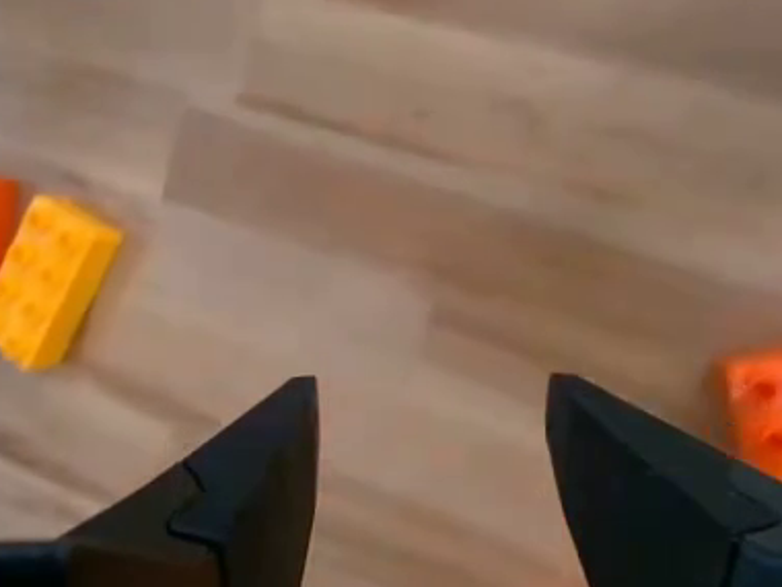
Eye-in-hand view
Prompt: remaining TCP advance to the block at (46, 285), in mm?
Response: That'd be 152 millimeters.

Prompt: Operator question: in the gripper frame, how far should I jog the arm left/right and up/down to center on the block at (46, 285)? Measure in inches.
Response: Shift 5.6 inches to the left and 1.4 inches down.

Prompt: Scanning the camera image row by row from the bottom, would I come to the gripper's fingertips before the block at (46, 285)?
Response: Yes.

